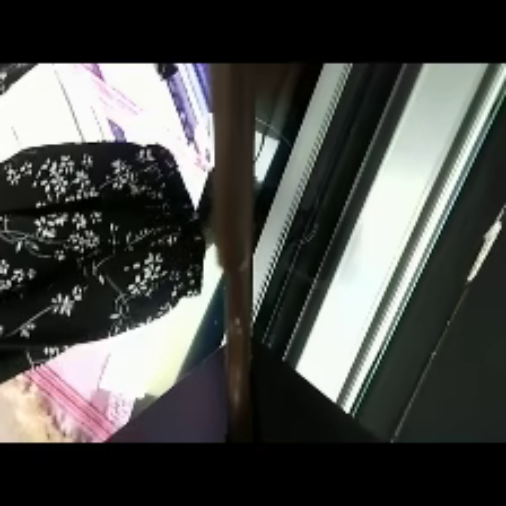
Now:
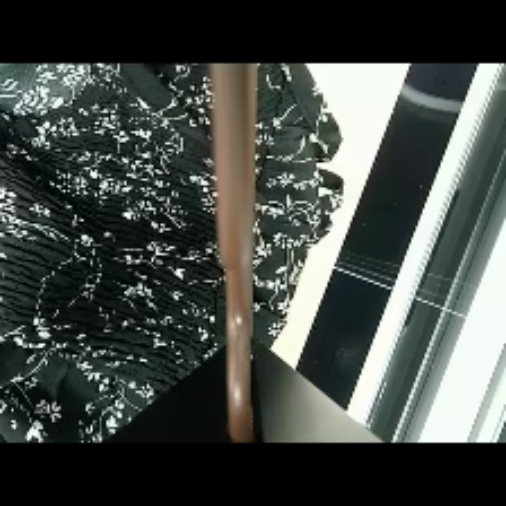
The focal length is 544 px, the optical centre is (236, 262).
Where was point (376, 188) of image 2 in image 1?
out of view
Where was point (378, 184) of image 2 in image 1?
out of view
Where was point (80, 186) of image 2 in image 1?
out of view
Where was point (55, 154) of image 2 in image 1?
out of view
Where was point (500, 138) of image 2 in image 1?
out of view
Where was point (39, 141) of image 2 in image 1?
out of view
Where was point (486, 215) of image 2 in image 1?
out of view
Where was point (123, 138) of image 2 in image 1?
out of view
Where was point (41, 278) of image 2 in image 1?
out of view
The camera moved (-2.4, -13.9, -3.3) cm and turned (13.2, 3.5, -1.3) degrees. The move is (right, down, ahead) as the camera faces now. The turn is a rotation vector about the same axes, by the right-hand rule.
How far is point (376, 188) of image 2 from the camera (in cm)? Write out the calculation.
Match in image 1: out of view, so can't triangulate
Depth by eye ≈ 26.2 cm
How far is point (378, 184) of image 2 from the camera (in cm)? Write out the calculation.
Match in image 1: out of view, so can't triangulate
Depth by eye ≈ 26.2 cm
